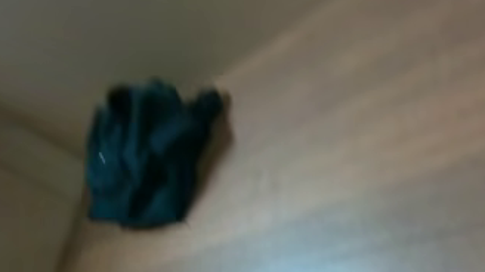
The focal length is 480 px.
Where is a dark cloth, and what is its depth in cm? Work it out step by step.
Position in the image: (150, 132)
Edge pixels: (135, 226), (163, 84)
Size in pixels = sqrt((163 - 135)^2 + (226 - 84)^2) = 145 px
Physical size: about 24.8 cm
Distance from the camera = focal length * physical size / size in pixels = 480 * 24.8 / 145 = 82.1 cm
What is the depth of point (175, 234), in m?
0.776
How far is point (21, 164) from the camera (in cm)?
110.1
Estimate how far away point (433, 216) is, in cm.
45.9
